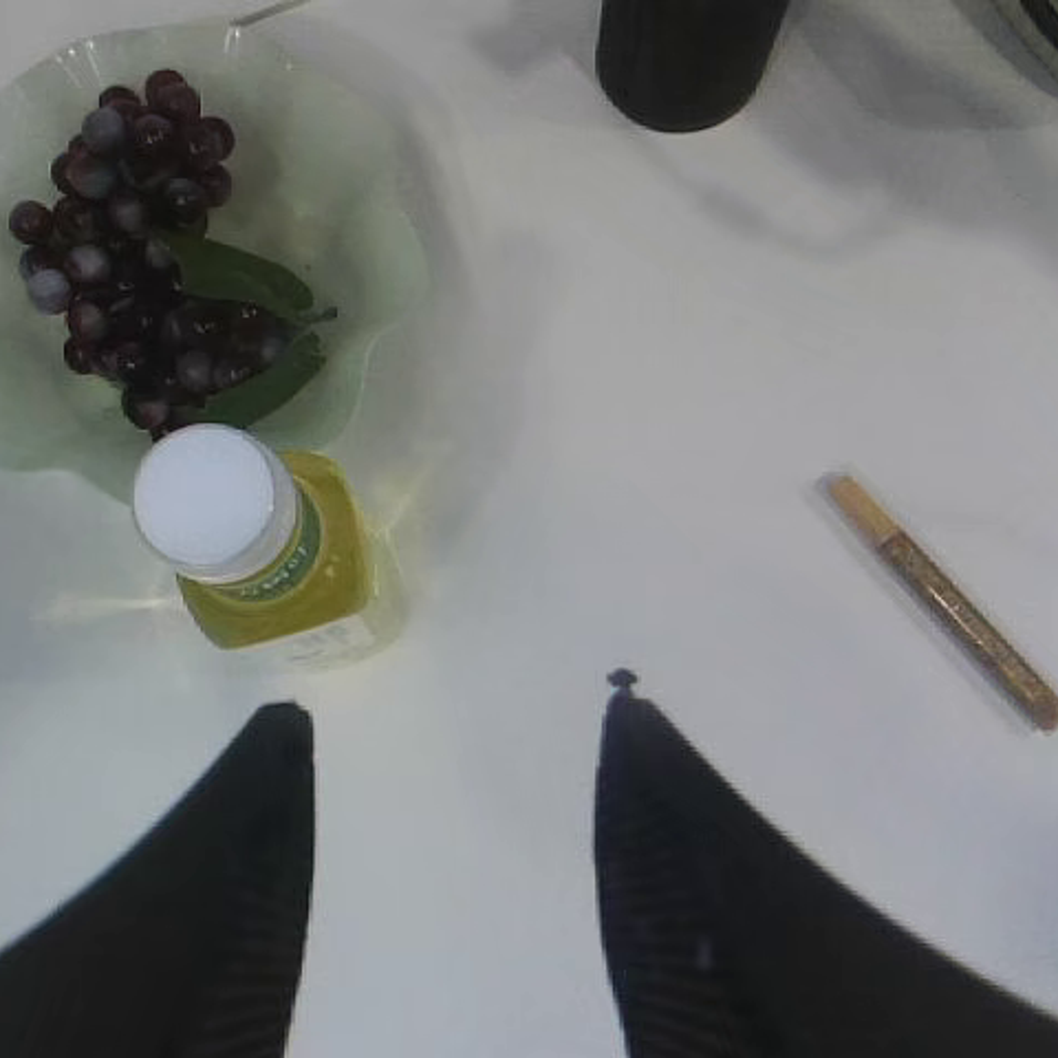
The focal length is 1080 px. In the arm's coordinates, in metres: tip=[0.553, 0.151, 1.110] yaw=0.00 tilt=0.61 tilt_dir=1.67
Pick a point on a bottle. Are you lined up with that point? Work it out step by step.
Bottle: pixel (261, 530)
Going straight down, the gripper lands at: (496, 760)
Offset right in the picture: about -0.058 m
Offset up in the picture: about 0.058 m
Picture right, in the arm's axes = (cos(yaw), sin(yaw)) = (cos(0.00), sin(0.00)) = (1.000, 0.000)
Picture up, in the arm's axes = (-sin(yaw), cos(yaw)) = (0.000, 1.000)
Move = offset right * picture right + offset up * picture up = -0.058 * (1.000, 0.000) + 0.058 * (0.000, 1.000) = (-0.058, 0.058) m
Goal = tip + move = (0.553, 0.151) + (-0.058, 0.058) = (0.495, 0.209) m
Length of the move = sqrt((-0.058)^2 + 0.058^2) = 0.082 m
Lined up (within 0.02 m)? 0.082 >= 0.02, so no
